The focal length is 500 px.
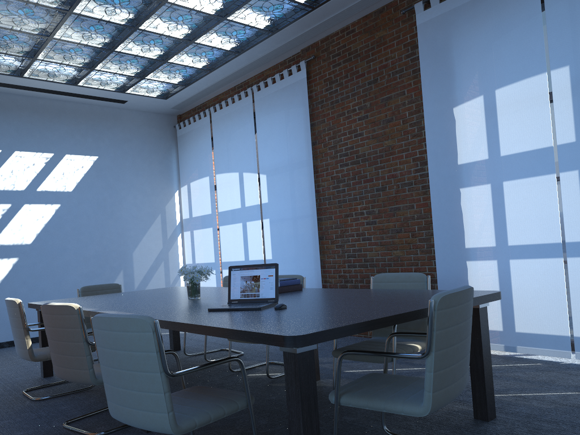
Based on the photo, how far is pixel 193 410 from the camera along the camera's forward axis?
2.52 meters

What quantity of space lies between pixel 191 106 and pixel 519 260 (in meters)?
6.70

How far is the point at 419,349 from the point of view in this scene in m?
3.77

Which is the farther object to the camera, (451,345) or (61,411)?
(61,411)

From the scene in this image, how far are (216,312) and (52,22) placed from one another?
4589 millimetres

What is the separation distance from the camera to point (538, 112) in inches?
181

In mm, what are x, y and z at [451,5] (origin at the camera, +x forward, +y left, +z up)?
(5218, -1675, 2414)

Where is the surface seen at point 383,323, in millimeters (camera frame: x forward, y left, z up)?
(2446, -457, -417)

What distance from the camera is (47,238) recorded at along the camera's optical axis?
8.23m

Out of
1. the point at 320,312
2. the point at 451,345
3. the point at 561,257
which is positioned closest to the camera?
the point at 451,345

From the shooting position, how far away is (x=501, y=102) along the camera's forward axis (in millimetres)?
4850

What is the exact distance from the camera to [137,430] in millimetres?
3494

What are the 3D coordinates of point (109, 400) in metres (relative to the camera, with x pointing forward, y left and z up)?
(2.58, 0.93, -0.84)

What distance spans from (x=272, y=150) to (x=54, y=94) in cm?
379

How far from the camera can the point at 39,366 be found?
607cm

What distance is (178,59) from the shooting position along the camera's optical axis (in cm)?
716

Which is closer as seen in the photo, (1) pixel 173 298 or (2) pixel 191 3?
(1) pixel 173 298

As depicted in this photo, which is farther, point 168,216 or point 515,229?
point 168,216

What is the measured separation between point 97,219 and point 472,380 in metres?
7.27

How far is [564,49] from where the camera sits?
4.40 meters

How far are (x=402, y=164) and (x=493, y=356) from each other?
7.62ft

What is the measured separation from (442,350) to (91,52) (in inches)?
248

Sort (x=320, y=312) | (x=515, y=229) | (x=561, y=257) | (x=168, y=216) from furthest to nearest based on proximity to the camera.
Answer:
(x=168, y=216), (x=515, y=229), (x=561, y=257), (x=320, y=312)
